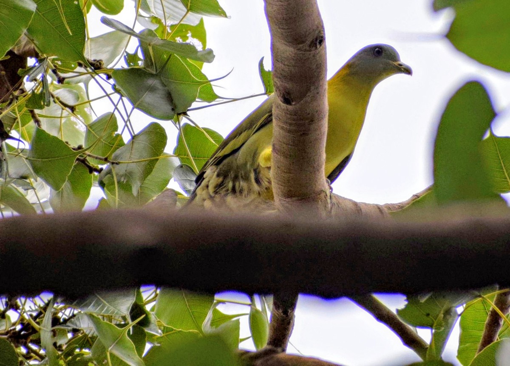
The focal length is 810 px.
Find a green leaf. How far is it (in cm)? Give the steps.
Pixel: (462, 146)
Edge pixels: (456, 200), (471, 81)
Span in pixels = √((471 - 456)² + (200 - 81)²) = 120 px
Actual span ≈ 7.7 cm
Depth = focal length · actual span / span in pixels = 810 · 7.7 / 120 = 52.0 cm
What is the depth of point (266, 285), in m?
0.489
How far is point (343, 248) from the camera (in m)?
0.492
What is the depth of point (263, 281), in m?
0.489
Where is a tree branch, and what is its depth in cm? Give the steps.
Pixel: (393, 323)
Edge pixels: (359, 295), (426, 351)
Span in pixels = √((426 - 359)² + (351 - 295)²) = 87 px
Actual span ≈ 7.8 cm
Depth = focal length · actual span / span in pixels = 810 · 7.8 / 87 = 72.6 cm
